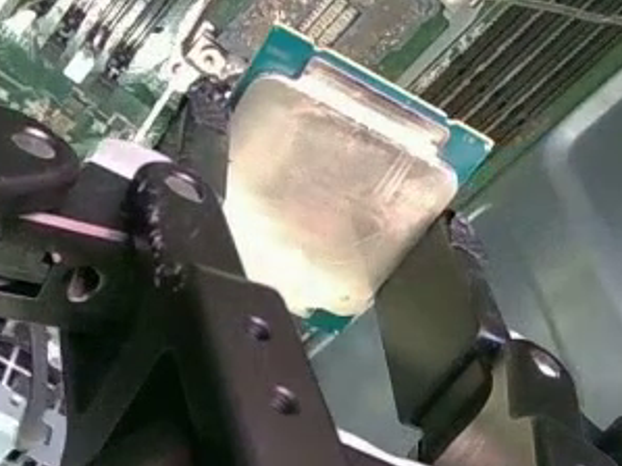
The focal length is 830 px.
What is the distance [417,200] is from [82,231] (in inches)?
2.64

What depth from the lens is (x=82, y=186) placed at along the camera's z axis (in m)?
0.110

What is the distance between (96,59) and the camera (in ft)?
0.897

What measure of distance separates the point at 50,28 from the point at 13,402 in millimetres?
129

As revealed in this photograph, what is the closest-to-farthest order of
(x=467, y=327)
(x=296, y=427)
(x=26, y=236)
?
(x=296, y=427) < (x=26, y=236) < (x=467, y=327)

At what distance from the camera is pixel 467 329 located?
0.423 ft

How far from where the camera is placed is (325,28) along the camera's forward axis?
0.281 meters

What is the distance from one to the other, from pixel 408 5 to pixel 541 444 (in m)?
0.206

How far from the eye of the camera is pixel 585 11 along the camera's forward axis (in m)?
0.281

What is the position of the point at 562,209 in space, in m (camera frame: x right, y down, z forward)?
(0.085, -0.008, 0.283)

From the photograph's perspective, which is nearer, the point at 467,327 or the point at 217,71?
the point at 467,327

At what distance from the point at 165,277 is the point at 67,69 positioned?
0.197 metres

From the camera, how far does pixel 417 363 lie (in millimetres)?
137

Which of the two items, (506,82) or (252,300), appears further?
(506,82)

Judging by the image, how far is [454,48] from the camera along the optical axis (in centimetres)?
28.9

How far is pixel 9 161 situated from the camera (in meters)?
0.095

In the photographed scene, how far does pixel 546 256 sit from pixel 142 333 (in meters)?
0.204

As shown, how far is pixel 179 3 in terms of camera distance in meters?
0.276

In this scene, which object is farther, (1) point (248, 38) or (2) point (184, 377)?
(1) point (248, 38)

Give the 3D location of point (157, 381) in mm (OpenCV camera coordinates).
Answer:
(-17, 16, 91)

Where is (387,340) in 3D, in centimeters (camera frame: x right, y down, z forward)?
(1.4, 1.9, 14.9)

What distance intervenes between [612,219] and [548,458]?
0.184 metres

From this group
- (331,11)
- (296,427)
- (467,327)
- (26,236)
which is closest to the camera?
(296,427)
